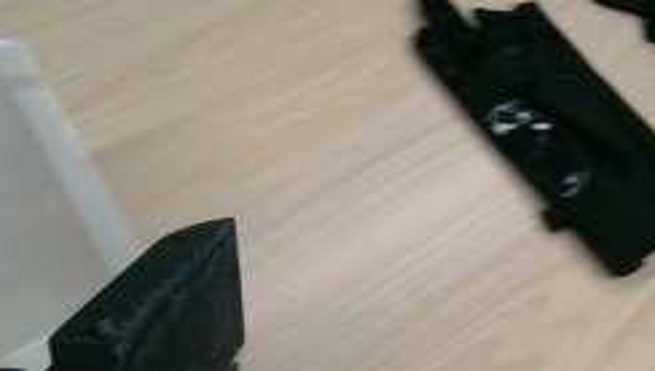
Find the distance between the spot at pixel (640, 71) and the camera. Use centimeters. ~36.3 cm
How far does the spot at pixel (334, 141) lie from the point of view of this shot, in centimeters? ~32.7 cm
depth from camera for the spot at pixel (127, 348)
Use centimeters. ~6.5 cm
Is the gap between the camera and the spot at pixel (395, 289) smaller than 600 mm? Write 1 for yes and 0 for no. 1
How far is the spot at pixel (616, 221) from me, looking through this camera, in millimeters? ~284 mm
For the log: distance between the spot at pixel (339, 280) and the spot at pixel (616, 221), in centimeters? ~14.6 cm
